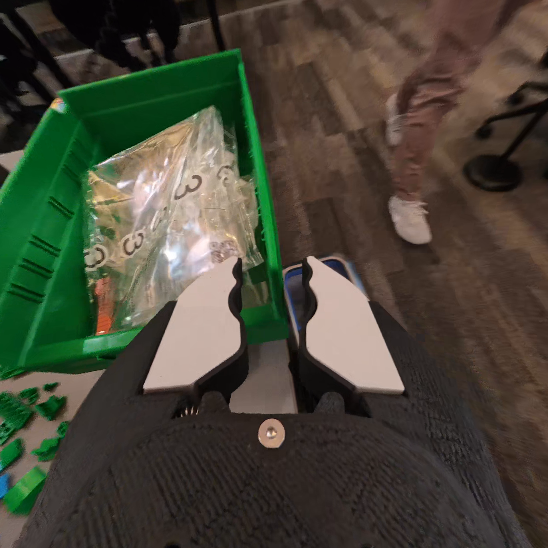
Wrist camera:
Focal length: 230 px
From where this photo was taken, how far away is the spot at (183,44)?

242.0 centimeters.

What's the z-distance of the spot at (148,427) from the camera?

5.4 centimeters.

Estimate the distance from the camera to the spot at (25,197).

19.5 centimeters.

